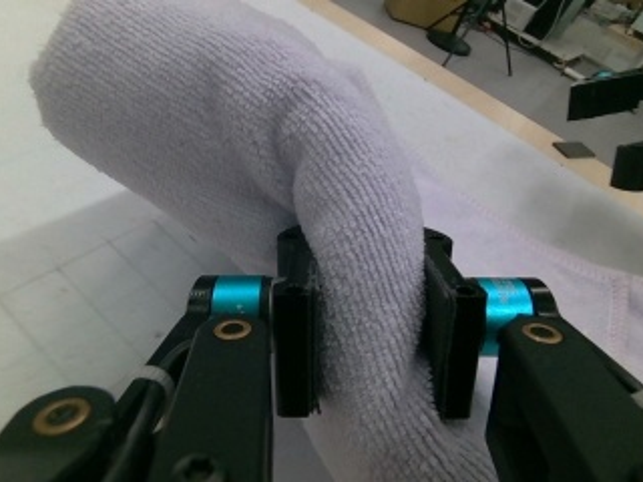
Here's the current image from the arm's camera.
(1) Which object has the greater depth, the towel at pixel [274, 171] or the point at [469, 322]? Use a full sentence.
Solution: Depth comparison of the towel at pixel [274, 171] and the point at [469, 322]: the farther is the towel at pixel [274, 171].
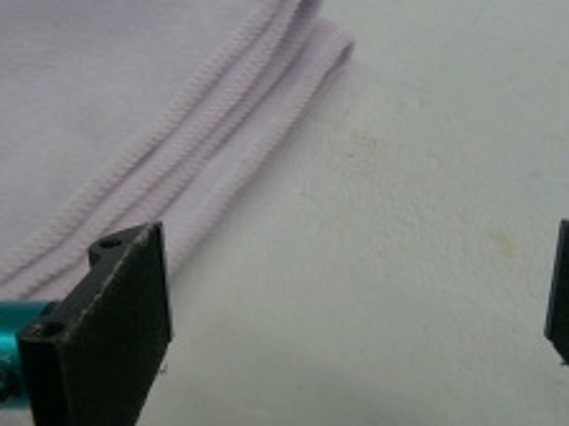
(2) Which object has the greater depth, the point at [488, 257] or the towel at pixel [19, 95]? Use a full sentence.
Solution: Depth comparison of the point at [488, 257] and the towel at pixel [19, 95]: the farther is the towel at pixel [19, 95].
